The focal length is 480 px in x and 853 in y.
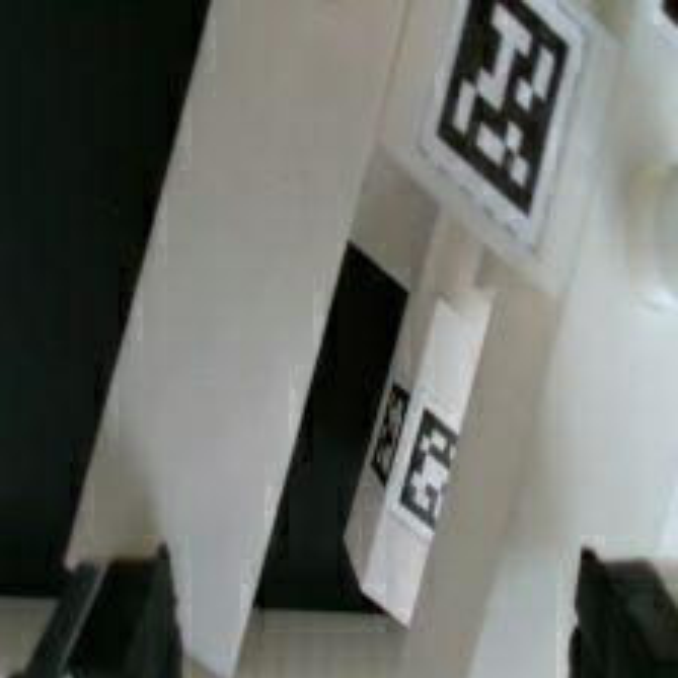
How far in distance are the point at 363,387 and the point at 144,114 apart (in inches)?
4.15

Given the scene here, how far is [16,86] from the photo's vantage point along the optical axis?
0.184 metres

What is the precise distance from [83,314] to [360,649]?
0.464 feet

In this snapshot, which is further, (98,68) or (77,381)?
(77,381)

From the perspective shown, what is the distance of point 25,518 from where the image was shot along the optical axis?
0.218 meters

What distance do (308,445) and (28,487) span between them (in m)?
0.125

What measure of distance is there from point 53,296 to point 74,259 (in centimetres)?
1.4

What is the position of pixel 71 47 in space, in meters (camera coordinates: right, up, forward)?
(-0.100, 0.062, 0.181)

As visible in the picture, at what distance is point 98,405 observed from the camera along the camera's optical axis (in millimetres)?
207

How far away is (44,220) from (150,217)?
0.043 meters

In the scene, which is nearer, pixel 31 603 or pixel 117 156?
pixel 117 156

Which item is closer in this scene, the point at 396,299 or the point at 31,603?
the point at 396,299

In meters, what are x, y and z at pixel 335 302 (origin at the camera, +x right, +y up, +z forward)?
(-0.001, 0.008, 0.196)

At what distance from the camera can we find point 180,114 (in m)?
0.184

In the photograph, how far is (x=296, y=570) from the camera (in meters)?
0.220

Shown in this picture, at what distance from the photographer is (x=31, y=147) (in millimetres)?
188

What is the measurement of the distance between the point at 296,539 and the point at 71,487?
0.100 m

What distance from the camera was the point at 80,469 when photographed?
213mm

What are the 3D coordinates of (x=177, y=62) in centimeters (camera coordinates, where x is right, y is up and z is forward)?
(-6.0, 5.8, 18.1)

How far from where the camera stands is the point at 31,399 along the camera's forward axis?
0.208m

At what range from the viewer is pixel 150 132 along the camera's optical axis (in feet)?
0.610
